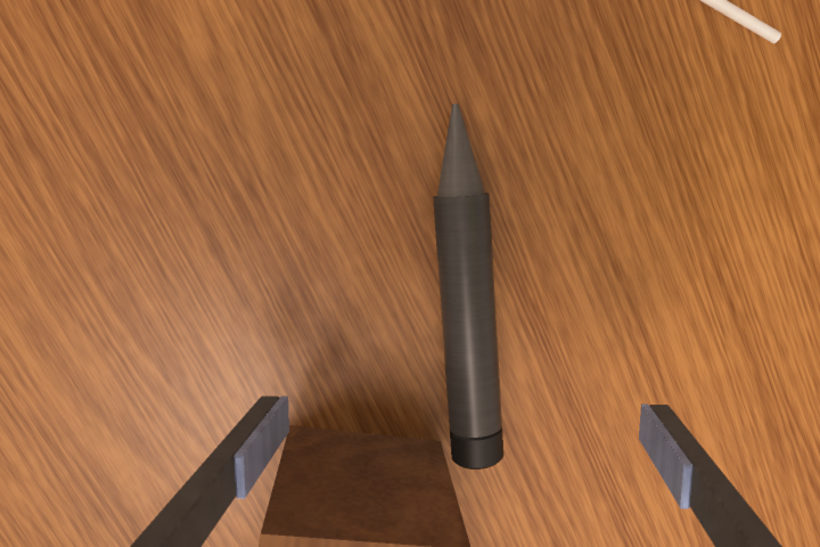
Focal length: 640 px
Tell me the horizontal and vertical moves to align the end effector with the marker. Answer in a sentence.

Slide 0.1 centimeters to the right and 2.5 centimeters up.

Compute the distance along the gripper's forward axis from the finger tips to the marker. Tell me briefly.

Looks like 2.1 centimeters.

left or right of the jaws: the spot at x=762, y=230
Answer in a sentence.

The answer is right.

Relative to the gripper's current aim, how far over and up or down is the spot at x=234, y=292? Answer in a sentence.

Shift 6.8 centimeters to the left and 2.8 centimeters up.

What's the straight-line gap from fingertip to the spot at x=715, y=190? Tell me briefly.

Around 11.1 centimeters to the spot at x=715, y=190.

